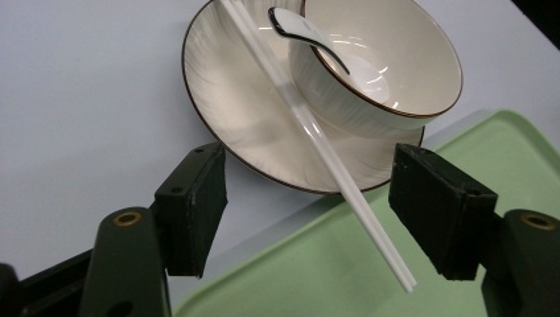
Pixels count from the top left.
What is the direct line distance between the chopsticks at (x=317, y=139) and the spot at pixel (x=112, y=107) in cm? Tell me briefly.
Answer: Going straight from the chopsticks at (x=317, y=139) to the spot at pixel (x=112, y=107) covers 13.5 cm.
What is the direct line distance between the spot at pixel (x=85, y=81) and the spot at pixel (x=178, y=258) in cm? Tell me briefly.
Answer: Going straight from the spot at pixel (x=85, y=81) to the spot at pixel (x=178, y=258) covers 17.3 cm.
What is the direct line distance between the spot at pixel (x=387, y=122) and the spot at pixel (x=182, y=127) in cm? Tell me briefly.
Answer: Going straight from the spot at pixel (x=387, y=122) to the spot at pixel (x=182, y=127) covers 13.1 cm.
